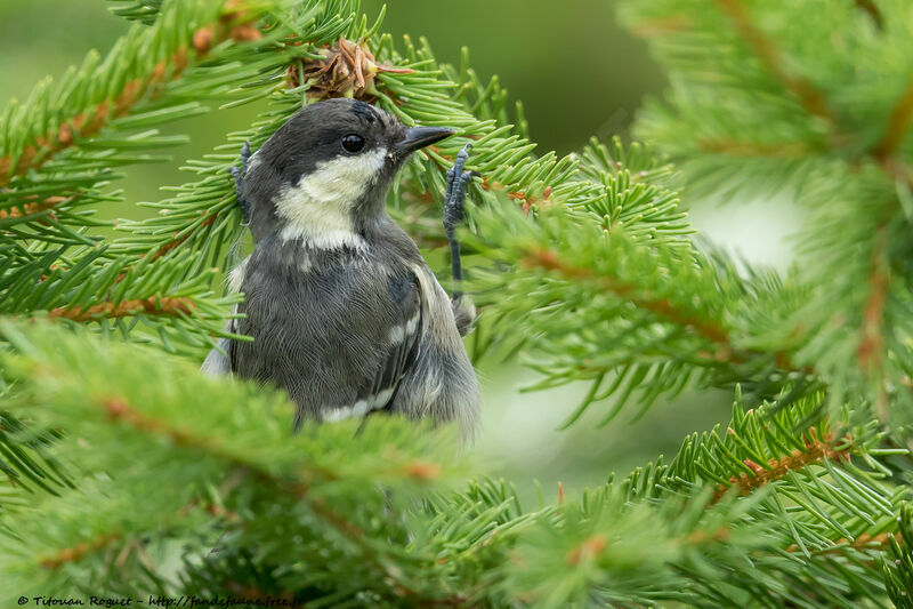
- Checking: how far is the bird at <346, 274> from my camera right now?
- Close to 193 millimetres.
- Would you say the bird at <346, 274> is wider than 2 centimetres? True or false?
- true
